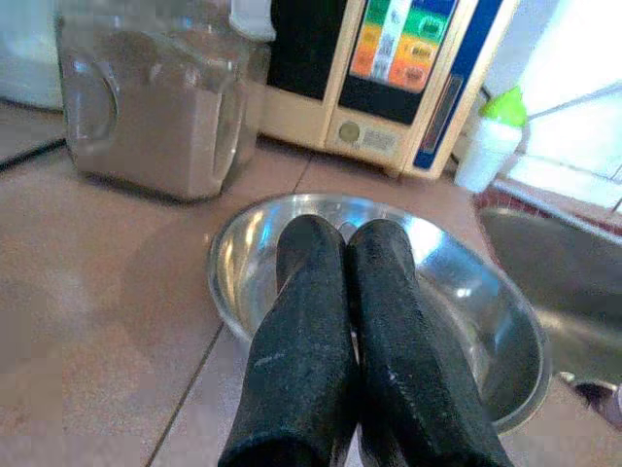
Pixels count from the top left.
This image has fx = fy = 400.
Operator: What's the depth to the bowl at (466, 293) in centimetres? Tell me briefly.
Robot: The distance between the lens and the bowl at (466, 293) is 24.0 cm.
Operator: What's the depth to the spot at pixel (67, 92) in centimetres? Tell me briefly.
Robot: The distance between the lens and the spot at pixel (67, 92) is 24.9 cm.
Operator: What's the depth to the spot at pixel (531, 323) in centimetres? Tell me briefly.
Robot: The distance between the lens and the spot at pixel (531, 323) is 20.3 cm.
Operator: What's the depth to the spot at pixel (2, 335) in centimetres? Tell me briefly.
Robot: The distance between the lens and the spot at pixel (2, 335) is 17.0 cm.
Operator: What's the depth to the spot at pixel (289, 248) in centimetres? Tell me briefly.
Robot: The distance between the lens and the spot at pixel (289, 248) is 9.5 cm.
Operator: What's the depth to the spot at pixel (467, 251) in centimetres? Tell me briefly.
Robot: The distance between the lens and the spot at pixel (467, 251) is 24.9 cm.
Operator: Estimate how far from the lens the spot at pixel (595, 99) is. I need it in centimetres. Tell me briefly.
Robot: In this image, the depth of the spot at pixel (595, 99) is roughly 48.1 cm.
